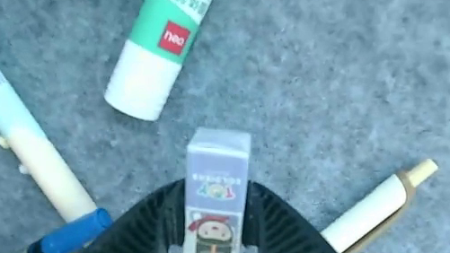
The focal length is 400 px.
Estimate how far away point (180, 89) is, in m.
0.149
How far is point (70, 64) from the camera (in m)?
0.148
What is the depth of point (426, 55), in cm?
14.6
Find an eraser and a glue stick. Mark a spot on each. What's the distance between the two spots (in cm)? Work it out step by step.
Eraser: pixel (218, 170), depth ~ 10.9 cm
Glue stick: pixel (181, 18), depth ~ 12.7 cm
Difference across the image ~ 4.7 cm
Depth difference = 12.7 - 10.9 = 1.8 cm
Straight-line distance = sqrt(difference across the image**2 + depth difference**2) = sqrt(4.7**2 + 1.8**2) = 5.0 cm
